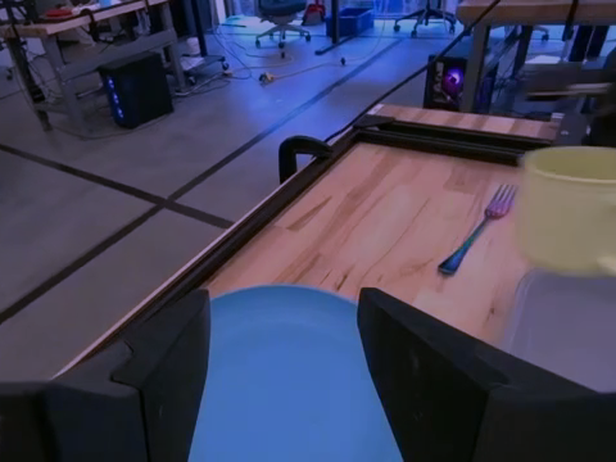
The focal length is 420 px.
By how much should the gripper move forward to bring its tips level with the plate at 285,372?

Roughly 9.3in.

